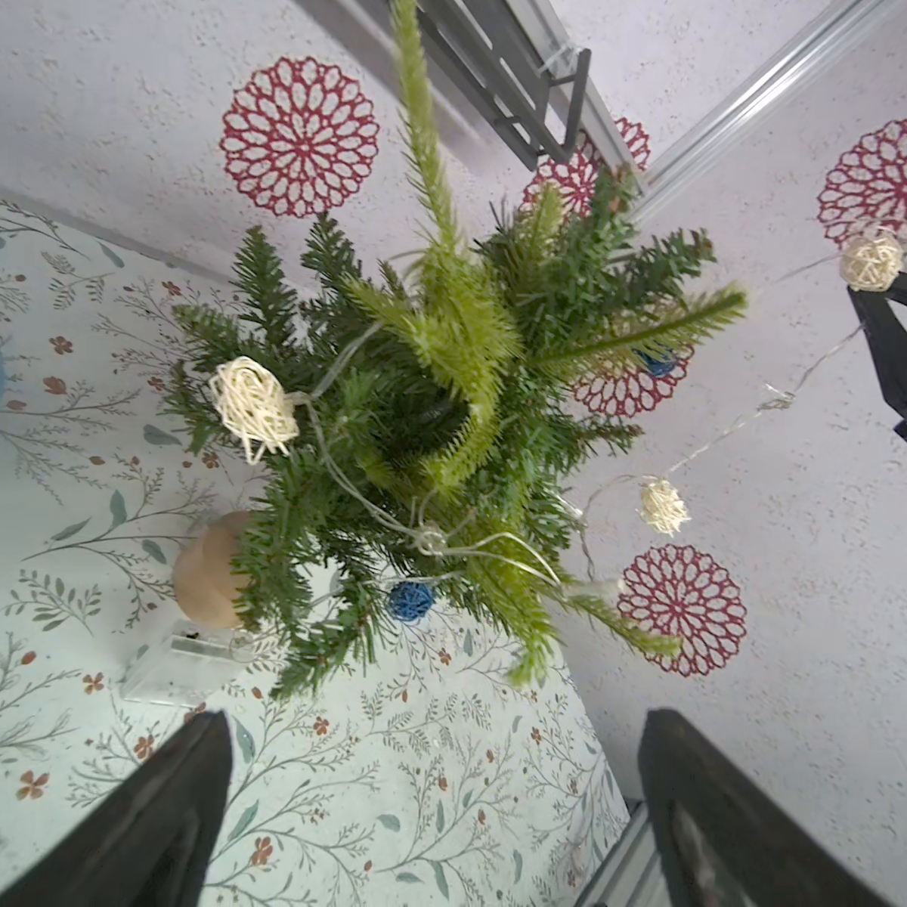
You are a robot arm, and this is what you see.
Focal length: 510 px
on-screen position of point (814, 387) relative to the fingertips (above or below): above
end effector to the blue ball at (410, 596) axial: 0.178 m
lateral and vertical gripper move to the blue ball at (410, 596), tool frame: 0.023 m to the left, then 0.129 m down
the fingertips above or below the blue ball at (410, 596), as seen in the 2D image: below
